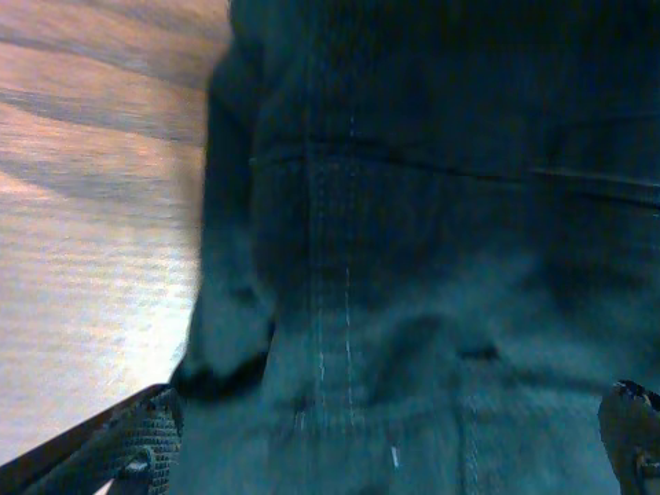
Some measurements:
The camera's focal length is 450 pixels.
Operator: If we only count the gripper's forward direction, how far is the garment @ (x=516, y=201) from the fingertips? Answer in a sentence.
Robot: The forward offset of the garment @ (x=516, y=201) from the gripper's fingertips along the tool axis is 61 mm.
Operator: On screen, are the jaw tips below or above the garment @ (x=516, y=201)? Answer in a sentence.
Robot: In the camera image, the jaw tips are below the garment @ (x=516, y=201).
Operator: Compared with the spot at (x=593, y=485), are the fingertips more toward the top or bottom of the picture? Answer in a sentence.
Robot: The fingertips are nearer the top of the picture than the spot at (x=593, y=485).
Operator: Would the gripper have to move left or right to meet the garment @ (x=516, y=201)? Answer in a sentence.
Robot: With respect to the fingers, the garment @ (x=516, y=201) is located on the right.
